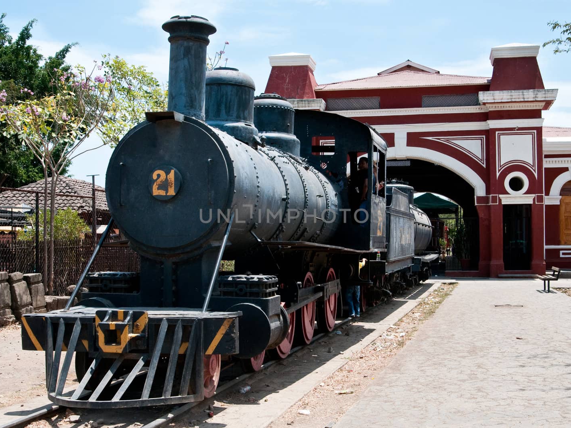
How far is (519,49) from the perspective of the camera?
21775 millimetres

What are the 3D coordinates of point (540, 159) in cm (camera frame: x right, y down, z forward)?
(914, -196, 2171)

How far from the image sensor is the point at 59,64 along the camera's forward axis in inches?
1237

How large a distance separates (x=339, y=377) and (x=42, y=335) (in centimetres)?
324

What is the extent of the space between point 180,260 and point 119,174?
1.08 m

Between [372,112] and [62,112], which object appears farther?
[372,112]

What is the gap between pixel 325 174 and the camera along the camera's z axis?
10.0 m

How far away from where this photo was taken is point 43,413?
5009 mm

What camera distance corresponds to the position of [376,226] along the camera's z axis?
10.4 metres

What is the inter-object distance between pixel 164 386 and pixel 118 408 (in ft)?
1.54

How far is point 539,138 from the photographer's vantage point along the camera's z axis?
71.1ft

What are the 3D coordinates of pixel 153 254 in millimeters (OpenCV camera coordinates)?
(-1311, 399, 6046)

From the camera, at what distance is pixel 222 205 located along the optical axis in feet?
18.8

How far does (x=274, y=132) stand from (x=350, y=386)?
12.9 ft

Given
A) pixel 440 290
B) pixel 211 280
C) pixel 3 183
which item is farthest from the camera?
pixel 3 183

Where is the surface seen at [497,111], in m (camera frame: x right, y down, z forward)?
(7.67, -3.72, 21.92)

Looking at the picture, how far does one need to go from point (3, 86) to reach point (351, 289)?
21.5m

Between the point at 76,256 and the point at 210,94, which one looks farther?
the point at 76,256

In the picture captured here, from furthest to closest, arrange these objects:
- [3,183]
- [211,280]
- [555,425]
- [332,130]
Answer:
[3,183]
[332,130]
[211,280]
[555,425]

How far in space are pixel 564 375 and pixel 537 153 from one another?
16.7 metres

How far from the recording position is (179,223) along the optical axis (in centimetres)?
589

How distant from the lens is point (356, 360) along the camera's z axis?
7.82 metres

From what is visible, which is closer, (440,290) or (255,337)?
(255,337)
